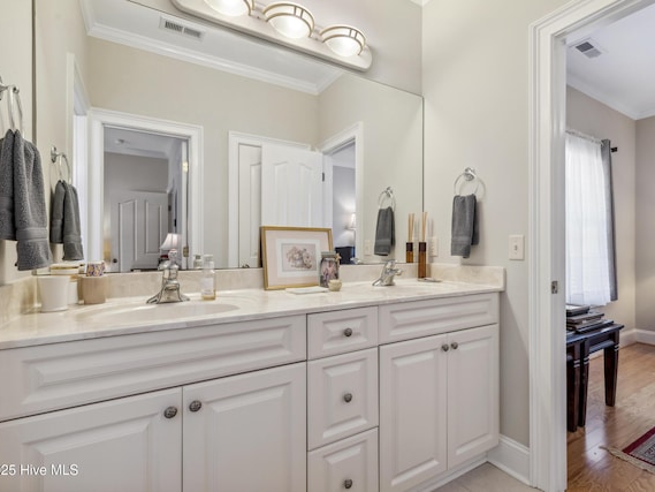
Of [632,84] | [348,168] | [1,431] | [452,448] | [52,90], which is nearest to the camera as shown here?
[1,431]

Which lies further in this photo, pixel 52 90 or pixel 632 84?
pixel 632 84

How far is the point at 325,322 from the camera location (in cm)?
124

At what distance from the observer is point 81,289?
1.31m

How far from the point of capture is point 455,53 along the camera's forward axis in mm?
2045

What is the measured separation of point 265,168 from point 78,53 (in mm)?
838

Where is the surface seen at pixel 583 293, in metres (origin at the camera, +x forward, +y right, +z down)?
(3.29, 2.47, 0.46)

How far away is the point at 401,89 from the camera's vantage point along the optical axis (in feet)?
7.25

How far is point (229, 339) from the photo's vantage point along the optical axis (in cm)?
107

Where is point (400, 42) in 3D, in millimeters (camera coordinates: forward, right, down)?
(2200, 459, -1283)

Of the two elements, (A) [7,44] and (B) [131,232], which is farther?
(B) [131,232]

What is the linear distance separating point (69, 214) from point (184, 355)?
747 millimetres

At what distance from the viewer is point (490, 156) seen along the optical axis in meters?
1.82

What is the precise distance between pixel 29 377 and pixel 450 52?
7.81 ft

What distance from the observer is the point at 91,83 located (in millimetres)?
1450

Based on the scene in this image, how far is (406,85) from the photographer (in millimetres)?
2231

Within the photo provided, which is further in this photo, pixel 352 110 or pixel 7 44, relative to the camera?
pixel 352 110

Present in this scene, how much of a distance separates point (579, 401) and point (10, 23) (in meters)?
3.08

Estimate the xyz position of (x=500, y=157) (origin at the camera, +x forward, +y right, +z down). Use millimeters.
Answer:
(1770, 888, -454)

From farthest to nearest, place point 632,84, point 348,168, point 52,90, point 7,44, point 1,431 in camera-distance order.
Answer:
point 632,84, point 348,168, point 52,90, point 7,44, point 1,431

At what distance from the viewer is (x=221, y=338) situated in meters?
1.06

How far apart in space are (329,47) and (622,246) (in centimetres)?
390

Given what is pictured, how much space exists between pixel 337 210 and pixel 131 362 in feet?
4.31
